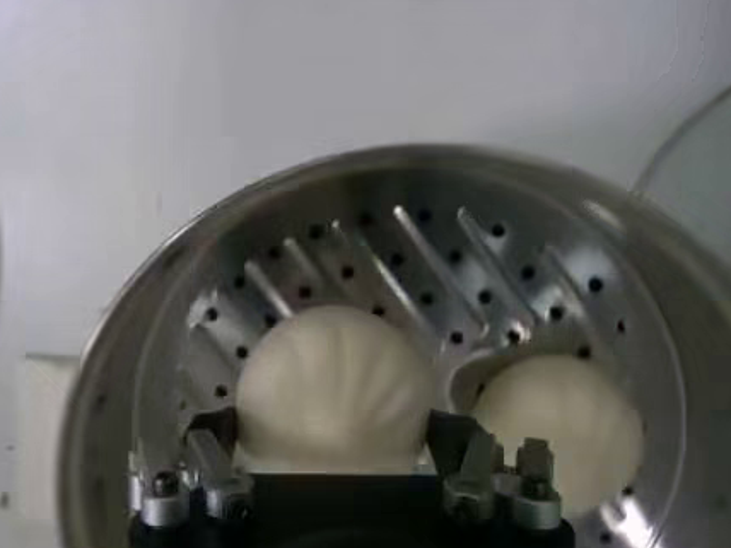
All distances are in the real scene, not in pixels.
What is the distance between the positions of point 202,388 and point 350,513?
162 mm

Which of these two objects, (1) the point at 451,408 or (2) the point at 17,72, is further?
(2) the point at 17,72

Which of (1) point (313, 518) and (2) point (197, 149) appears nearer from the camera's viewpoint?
(1) point (313, 518)

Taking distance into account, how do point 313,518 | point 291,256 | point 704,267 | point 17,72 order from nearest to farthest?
1. point 313,518
2. point 704,267
3. point 291,256
4. point 17,72

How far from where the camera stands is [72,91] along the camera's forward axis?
1.291 feet

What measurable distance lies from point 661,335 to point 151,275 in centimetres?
24.0

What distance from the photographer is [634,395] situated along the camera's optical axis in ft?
0.968

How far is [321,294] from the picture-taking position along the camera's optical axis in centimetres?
28.0

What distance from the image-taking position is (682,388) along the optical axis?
0.288 meters

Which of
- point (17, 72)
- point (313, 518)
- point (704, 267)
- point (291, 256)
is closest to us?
point (313, 518)

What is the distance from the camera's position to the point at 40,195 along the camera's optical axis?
1.332 ft

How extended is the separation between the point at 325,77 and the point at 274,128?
51mm

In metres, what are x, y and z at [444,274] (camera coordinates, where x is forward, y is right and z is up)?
(0.281, 0.038, 0.000)

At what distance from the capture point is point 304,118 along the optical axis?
15.92 inches

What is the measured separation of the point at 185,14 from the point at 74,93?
101 millimetres

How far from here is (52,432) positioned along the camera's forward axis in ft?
0.748

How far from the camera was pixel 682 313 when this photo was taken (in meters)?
0.263

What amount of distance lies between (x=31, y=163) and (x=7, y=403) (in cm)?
20.1

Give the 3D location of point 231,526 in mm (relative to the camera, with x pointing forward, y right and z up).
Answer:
(140, -35, -66)

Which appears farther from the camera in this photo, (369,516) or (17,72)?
(17,72)

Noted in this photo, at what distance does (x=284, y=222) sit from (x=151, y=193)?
0.615ft

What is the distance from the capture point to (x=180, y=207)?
1.349 ft

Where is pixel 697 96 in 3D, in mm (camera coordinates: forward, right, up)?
(411, 226, 121)
